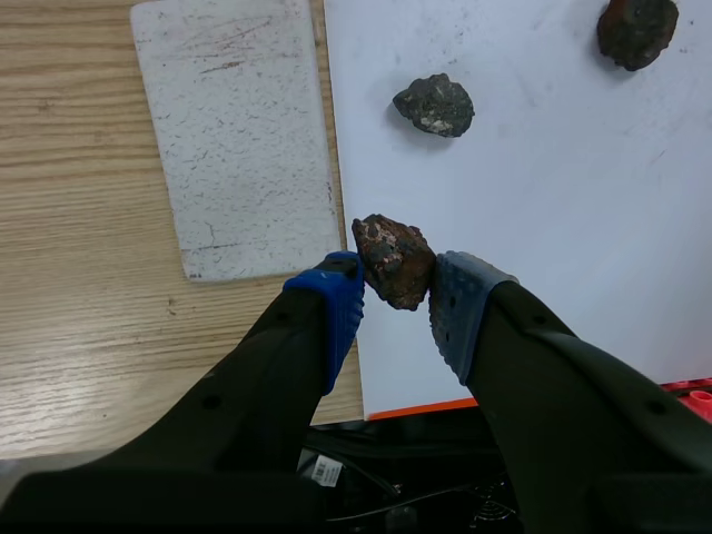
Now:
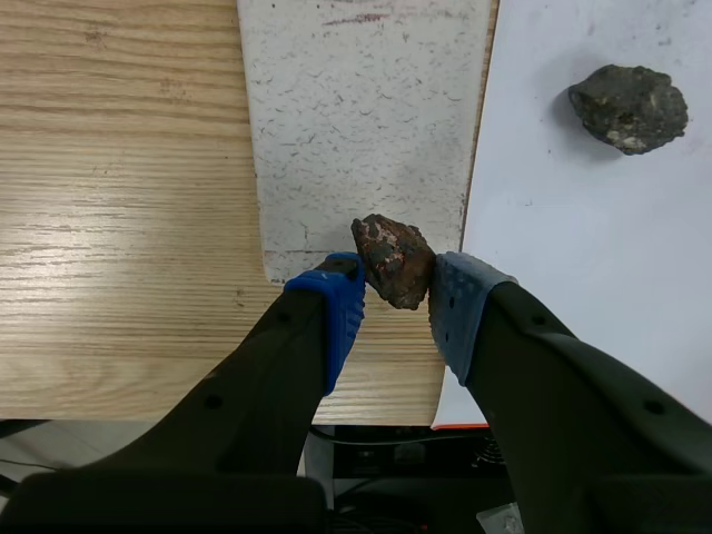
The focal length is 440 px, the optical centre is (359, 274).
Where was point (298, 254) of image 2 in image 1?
[208, 249]
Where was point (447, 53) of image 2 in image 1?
[291, 81]
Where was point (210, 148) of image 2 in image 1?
[135, 179]
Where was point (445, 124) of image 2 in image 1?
[301, 130]
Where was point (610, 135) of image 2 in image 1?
[423, 121]
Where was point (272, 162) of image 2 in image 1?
[177, 176]
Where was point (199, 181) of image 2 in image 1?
[129, 207]
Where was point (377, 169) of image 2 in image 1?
[258, 172]
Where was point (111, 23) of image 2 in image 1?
[57, 98]
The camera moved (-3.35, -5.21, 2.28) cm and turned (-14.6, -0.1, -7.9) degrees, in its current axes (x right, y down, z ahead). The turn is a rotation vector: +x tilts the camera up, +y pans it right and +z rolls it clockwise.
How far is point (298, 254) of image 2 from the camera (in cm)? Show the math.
Same point in image 1: (208, 249)
Lens distortion: small
With the camera's turn undone = (208, 249) rotated by (14.6, 0.1, 7.9) degrees = (214, 110)
Parallax in y = 110 − 254 = -144 px
Pixels from centre = 110 − 274 = -164 px
Depth = (focal length × move down − pixels from centre × move ahead) / parallax = (440 × (-5.21) − (-164) × 2.28) / (-144) = (-2292.4 − (-373.92)) / (-144) = -1918.48 / (-144) = 13.3 cm
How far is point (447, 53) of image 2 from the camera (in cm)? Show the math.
Same point in image 1: (291, 81)
Lens distortion: small
With the camera's turn undone = (291, 81) rotated by (14.6, 0.1, 7.9) degrees = (321, -82)
Parallax in y = -82 − 53 = -135 px
Pixels from centre = -82 − 274 = -356 px
Depth = (focal length × move down − pixels from centre × move ahead) / parallax = (440 × (-5.21) − (-356) × 2.28) / (-135) = (-2292.4 − (-811.68)) / (-135) = -1480.72 / (-135) = 11.0 cm
